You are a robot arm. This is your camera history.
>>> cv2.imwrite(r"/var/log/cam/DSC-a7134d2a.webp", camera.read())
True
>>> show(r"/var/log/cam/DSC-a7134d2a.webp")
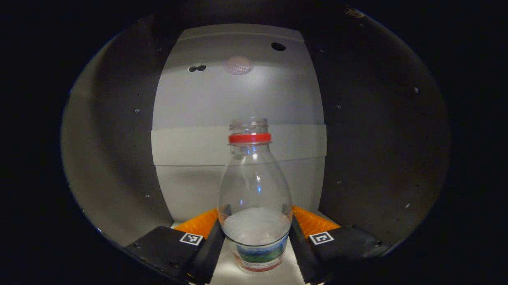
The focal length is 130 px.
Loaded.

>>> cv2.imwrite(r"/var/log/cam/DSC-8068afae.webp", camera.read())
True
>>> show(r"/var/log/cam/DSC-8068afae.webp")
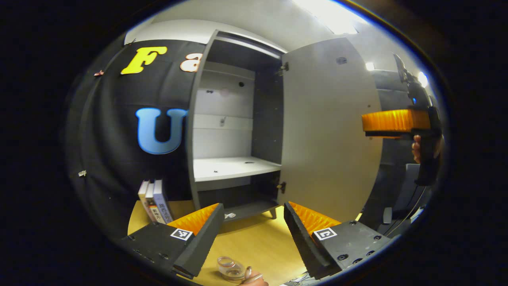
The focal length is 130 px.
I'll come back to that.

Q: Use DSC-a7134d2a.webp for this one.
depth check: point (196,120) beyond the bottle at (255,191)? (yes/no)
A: Yes
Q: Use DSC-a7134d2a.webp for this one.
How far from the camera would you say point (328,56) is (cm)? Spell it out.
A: Seventeen centimetres
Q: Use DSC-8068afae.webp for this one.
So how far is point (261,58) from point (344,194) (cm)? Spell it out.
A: Seventy-two centimetres
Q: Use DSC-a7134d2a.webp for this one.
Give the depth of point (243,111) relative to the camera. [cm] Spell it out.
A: Twenty-one centimetres
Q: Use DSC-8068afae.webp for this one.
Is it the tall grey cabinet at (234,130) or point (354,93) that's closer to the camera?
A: Point (354,93)
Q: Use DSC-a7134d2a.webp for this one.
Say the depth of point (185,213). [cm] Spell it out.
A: Twenty centimetres
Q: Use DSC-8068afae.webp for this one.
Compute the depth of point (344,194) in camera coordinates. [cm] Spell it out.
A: Twenty-seven centimetres
